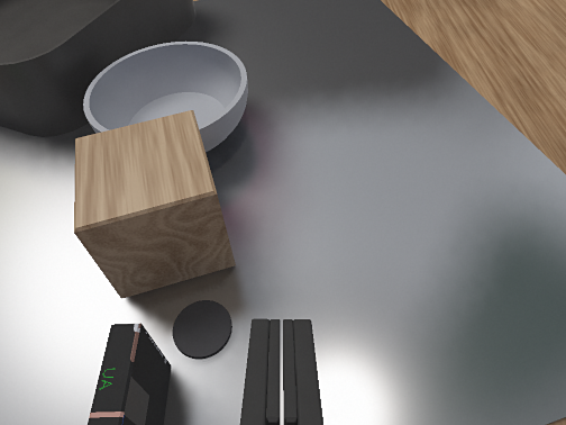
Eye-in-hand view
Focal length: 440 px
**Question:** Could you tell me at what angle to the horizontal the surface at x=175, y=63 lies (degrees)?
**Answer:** 74

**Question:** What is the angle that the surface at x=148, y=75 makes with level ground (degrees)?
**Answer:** 65

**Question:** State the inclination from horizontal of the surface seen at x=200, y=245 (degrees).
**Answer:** 90

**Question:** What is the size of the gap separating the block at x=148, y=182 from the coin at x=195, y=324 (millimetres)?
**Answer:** 13

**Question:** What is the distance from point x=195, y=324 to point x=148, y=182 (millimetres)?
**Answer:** 64

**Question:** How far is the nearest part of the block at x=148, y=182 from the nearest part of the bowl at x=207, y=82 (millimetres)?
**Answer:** 8

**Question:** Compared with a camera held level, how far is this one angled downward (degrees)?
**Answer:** 52

